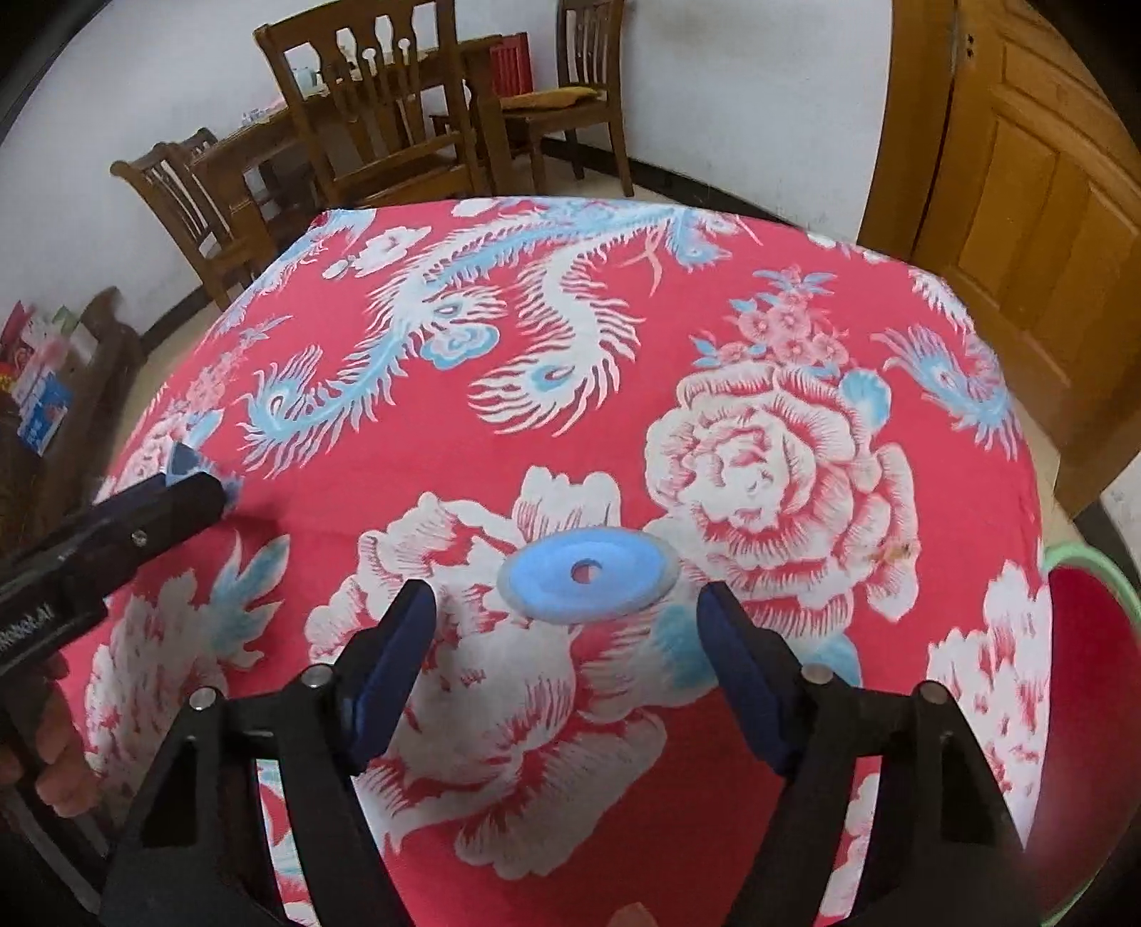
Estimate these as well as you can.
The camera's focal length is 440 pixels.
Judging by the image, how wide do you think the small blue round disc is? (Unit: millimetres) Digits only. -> 29
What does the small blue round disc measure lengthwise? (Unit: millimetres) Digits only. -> 56
